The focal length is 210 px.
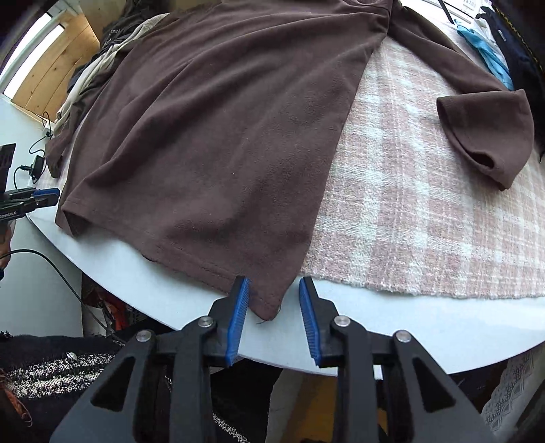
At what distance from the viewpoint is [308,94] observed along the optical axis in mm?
133

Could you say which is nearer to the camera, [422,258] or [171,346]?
[171,346]

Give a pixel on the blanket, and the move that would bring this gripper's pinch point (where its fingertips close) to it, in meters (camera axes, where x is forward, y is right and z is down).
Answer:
[426,211], offset (-0.016, 0.101, -0.048)

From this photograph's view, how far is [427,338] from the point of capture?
0.322ft

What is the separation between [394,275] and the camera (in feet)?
0.37

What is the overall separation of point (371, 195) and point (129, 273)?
202 mm

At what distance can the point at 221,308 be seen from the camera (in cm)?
8.6

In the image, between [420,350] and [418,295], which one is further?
[418,295]

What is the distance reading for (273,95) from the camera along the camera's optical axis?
5.65 inches

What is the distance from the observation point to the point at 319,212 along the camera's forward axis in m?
0.13

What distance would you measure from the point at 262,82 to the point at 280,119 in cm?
5.2

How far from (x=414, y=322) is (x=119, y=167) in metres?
0.27

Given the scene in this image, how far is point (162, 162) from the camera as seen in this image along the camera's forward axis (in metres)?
0.15

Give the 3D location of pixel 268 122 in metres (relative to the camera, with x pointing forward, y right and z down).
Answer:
(0.136, -0.004, -0.076)

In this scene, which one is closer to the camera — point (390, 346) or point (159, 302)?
point (390, 346)

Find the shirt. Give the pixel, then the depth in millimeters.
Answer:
[221,130], 147 millimeters

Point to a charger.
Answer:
(37,167)

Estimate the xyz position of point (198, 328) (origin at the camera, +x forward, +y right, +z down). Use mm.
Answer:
(71, -29, 38)

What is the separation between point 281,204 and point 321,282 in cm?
5.4

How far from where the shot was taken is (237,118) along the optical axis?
0.480 feet
